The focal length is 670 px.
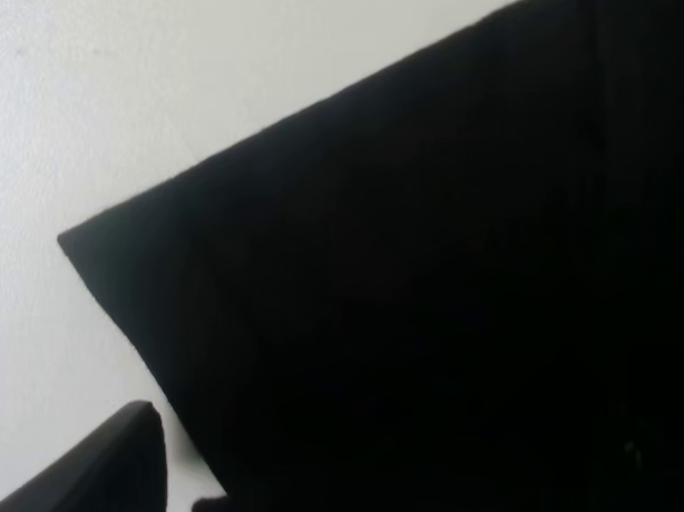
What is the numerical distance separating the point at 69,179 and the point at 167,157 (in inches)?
0.69

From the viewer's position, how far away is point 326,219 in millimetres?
125

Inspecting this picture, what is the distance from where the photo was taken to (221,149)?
12.1cm

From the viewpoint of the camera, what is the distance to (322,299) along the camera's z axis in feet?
0.43

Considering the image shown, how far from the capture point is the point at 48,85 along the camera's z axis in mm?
116

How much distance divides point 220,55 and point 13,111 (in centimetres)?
3.6

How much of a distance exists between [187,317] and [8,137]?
0.04 m

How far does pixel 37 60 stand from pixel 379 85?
58mm

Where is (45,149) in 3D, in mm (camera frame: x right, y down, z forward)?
(-51, -18, 119)

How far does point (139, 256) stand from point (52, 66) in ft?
0.12

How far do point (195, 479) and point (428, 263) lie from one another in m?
0.07

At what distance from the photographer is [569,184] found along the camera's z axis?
123mm

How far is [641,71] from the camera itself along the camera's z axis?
0.385 feet

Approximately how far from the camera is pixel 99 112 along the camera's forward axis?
0.385ft

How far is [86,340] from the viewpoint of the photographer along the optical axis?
0.13m

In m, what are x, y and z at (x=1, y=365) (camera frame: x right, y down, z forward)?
(-0.066, 0.021, 0.132)

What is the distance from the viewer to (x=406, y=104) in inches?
4.71

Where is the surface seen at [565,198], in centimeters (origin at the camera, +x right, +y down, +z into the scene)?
(4.1, -1.1, 12.4)
